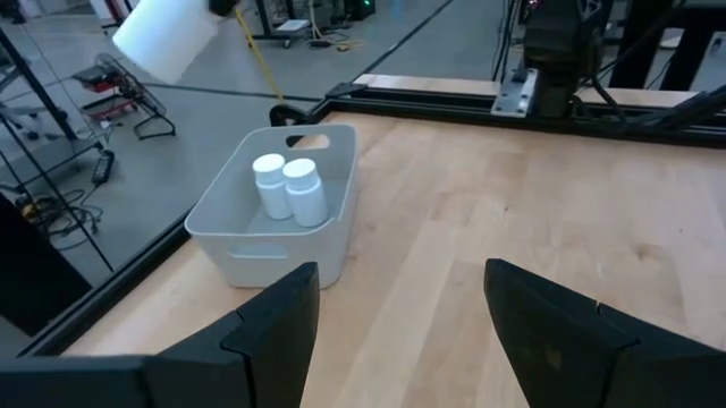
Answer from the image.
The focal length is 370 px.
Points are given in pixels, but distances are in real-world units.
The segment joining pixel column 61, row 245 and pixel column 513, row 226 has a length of 2.266 metres.
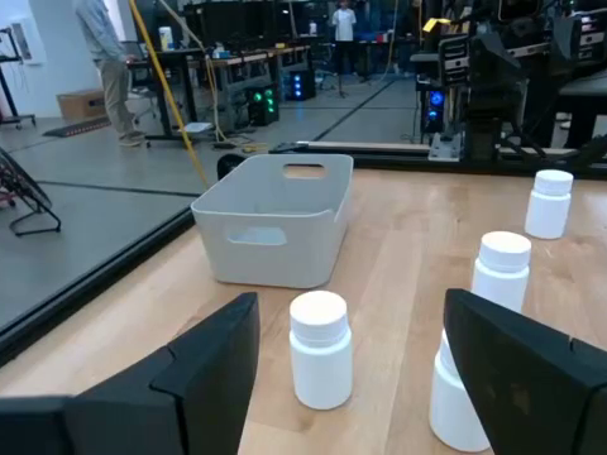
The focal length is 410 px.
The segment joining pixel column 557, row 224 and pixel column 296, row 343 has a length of 0.349 metres.
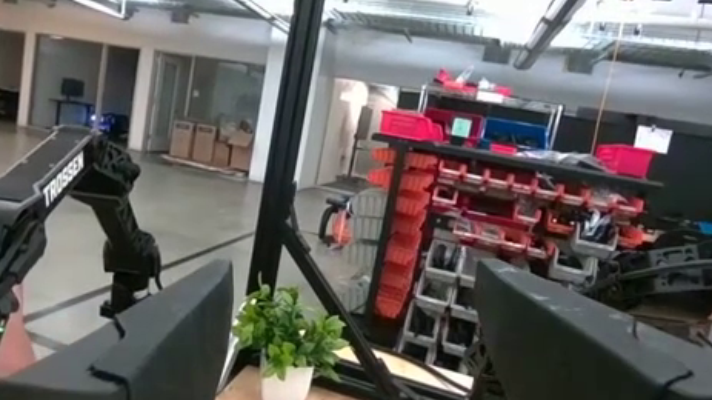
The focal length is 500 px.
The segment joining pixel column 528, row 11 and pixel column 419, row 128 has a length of 2.675 metres.
